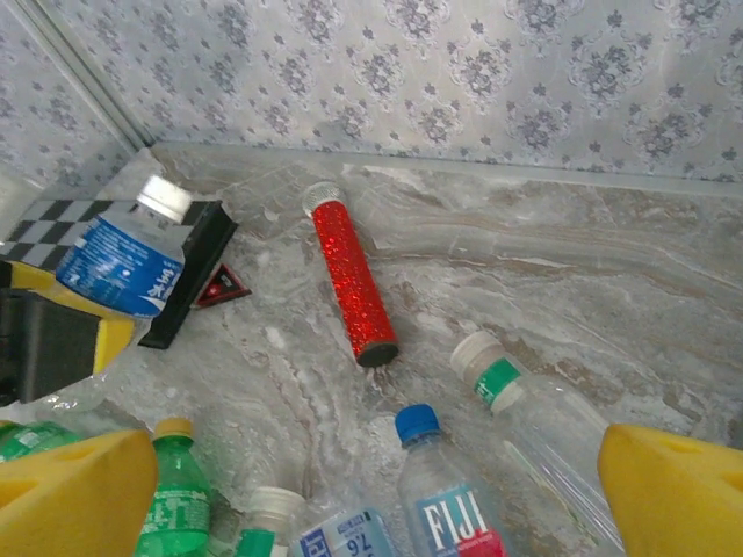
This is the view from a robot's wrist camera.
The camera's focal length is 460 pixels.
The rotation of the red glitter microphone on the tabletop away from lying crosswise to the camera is 72°.
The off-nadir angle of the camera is 40°.
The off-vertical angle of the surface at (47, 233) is 89°.
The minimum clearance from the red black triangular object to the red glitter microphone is 92 millimeters.
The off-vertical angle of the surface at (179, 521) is 37°.
